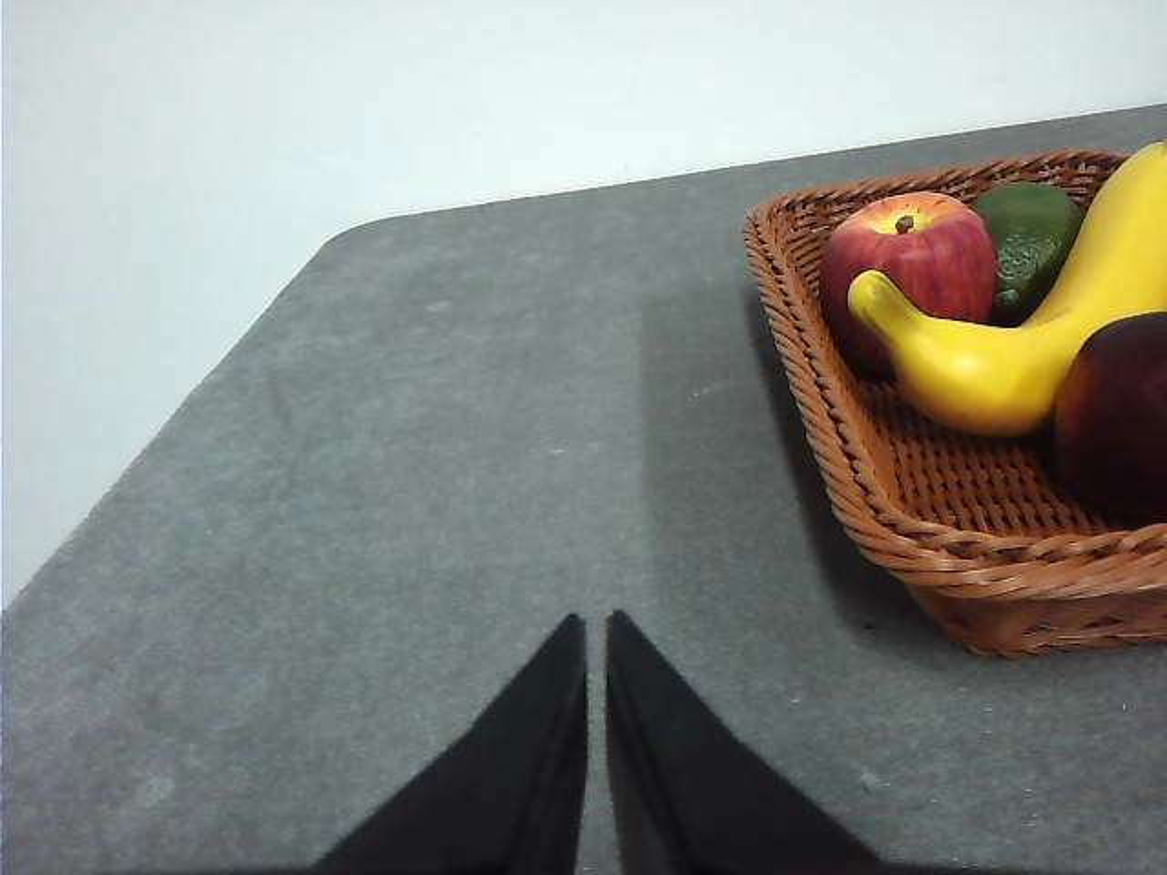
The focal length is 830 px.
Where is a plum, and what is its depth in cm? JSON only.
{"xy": [1116, 416], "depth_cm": 24.3}
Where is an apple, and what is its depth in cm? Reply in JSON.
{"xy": [910, 272], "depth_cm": 31.9}
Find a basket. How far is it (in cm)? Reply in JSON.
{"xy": [949, 549], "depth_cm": 20.4}
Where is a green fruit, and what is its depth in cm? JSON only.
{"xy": [1025, 239], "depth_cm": 35.0}
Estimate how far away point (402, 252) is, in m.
0.668
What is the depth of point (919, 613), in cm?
26.6
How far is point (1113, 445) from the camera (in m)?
0.245
